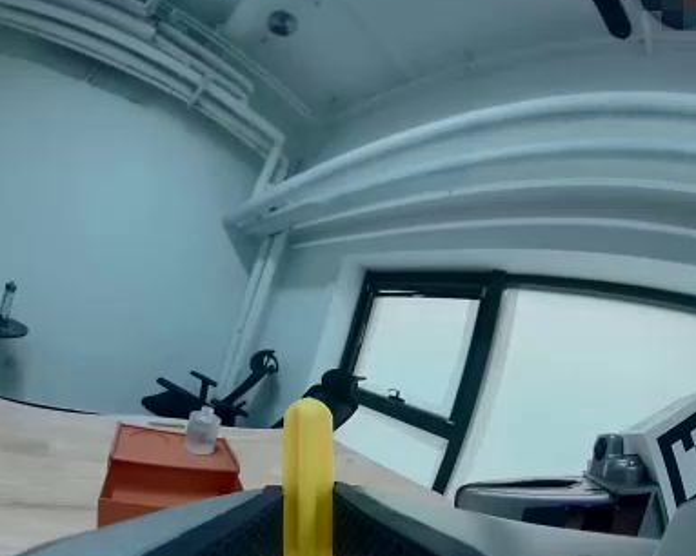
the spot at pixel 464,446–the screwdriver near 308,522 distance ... 1.46 m.
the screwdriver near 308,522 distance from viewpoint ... 0.08 m.
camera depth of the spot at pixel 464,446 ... 1.19 m.
